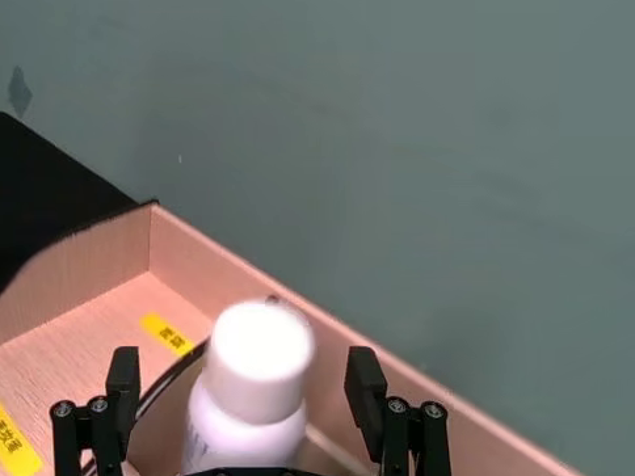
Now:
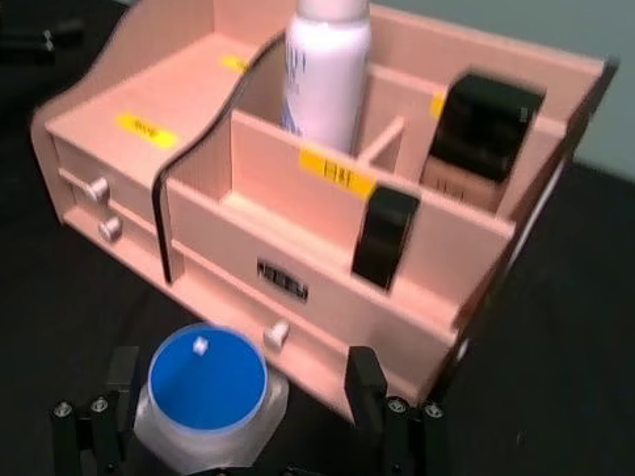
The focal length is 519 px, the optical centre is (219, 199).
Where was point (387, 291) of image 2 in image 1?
out of view
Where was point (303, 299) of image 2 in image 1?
out of view
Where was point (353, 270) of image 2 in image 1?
out of view
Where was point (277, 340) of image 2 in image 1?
out of view
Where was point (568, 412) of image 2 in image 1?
out of view
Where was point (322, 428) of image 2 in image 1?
out of view
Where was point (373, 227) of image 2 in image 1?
out of view
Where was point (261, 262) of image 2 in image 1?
out of view
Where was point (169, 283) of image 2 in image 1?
out of view
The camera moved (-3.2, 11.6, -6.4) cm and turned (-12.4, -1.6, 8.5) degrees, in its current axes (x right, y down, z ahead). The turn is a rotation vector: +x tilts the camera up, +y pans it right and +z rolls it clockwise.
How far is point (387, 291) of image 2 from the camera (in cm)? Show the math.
In image 1: out of view, so can't triangulate
Depth by eye ≈ 24.1 cm
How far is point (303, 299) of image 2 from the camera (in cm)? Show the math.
In image 1: out of view, so can't triangulate
Depth by eye ≈ 25.1 cm
